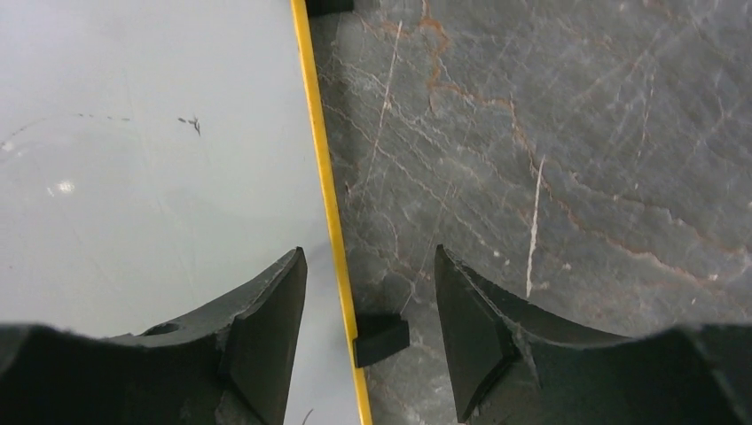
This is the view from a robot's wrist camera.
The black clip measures 0.026 meters across.
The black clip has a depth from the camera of 0.180 meters.
